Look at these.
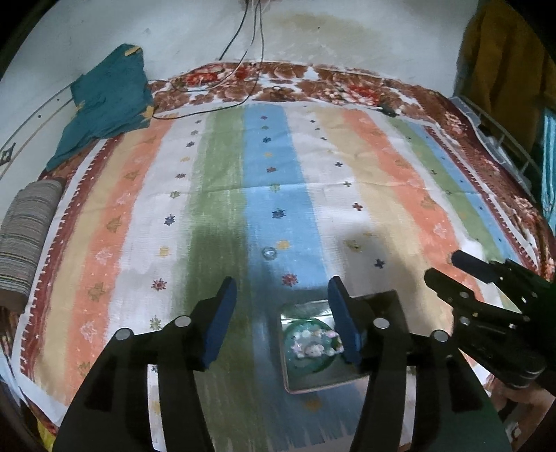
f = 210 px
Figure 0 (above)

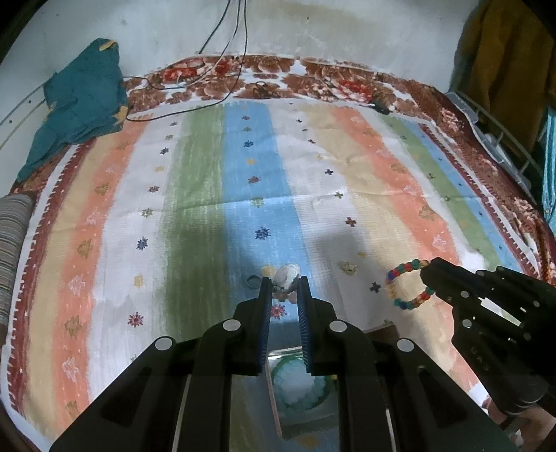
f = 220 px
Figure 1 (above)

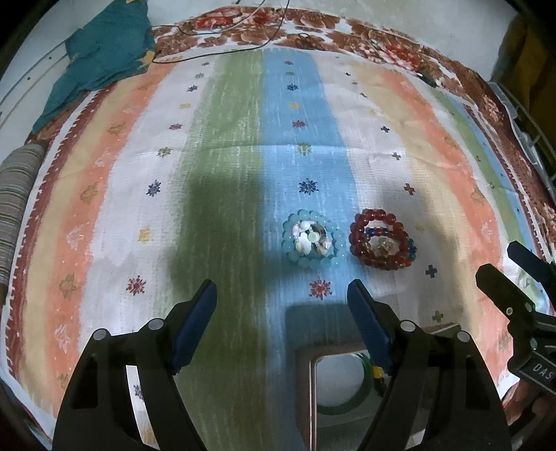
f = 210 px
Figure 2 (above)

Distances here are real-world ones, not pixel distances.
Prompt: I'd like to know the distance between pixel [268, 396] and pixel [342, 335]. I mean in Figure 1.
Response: Around 7.7 inches, point to point.

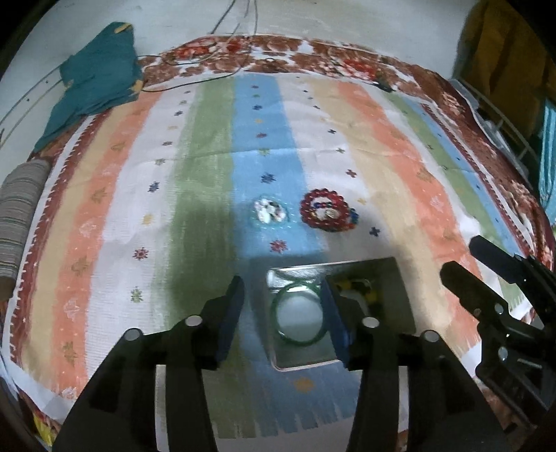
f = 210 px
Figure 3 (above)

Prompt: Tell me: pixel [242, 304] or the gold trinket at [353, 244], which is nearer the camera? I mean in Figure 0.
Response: Pixel [242, 304] is closer to the camera.

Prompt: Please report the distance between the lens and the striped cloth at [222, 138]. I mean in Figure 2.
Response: It's about 10.4 inches away.

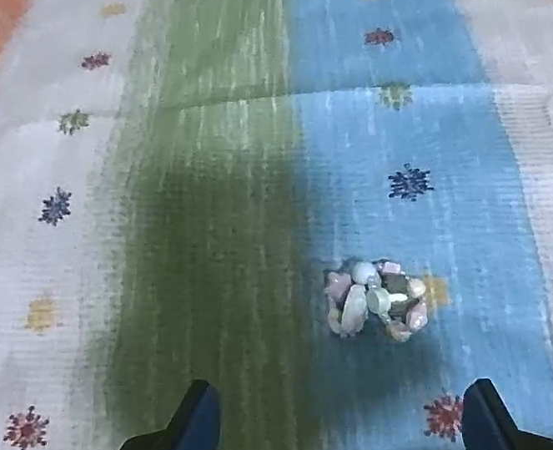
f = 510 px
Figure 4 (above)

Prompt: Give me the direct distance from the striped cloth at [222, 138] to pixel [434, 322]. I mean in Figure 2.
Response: Around 13.9 inches.

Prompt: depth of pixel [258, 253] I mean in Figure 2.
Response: That's 8.1 inches.

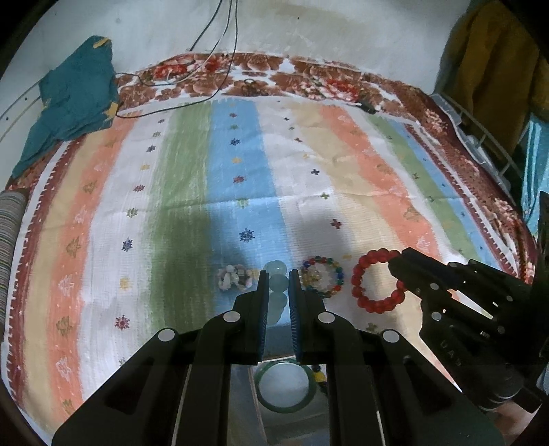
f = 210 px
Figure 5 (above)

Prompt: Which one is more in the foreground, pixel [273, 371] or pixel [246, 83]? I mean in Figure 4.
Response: pixel [273, 371]

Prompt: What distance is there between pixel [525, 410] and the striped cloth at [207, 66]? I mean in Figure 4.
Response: They're about 10.1 inches apart.

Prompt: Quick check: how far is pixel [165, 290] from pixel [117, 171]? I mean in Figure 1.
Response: Straight line: 12.2 inches.

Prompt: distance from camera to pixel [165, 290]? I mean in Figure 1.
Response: Looks like 9.9 inches.

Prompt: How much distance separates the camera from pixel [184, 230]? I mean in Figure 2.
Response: 8.1 inches from the camera.

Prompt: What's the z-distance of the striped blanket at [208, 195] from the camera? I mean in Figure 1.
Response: Roughly 14.0 inches.

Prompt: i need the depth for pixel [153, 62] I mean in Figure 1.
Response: Its depth is about 23.9 inches.

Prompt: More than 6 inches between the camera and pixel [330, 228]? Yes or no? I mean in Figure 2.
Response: yes

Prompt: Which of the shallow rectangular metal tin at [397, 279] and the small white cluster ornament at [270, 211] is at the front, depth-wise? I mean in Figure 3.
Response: The nearer one is the shallow rectangular metal tin.

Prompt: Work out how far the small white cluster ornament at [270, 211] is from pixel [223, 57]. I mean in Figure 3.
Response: Just about 27.5 inches.

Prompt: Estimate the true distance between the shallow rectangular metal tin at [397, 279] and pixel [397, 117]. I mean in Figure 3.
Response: Somewhere around 21.0 inches.

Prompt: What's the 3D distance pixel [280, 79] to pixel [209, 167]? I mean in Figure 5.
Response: My estimate is 20.2 inches.

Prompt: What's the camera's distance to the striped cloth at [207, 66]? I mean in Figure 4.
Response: The camera is 12.0 inches from the striped cloth at [207, 66].

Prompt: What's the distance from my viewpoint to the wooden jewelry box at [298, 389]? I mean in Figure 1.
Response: It's 7.7 inches away.

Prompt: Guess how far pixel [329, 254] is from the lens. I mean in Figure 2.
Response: Close to 8.4 inches.

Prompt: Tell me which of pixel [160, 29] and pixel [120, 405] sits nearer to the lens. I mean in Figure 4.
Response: The closer one is pixel [120, 405].

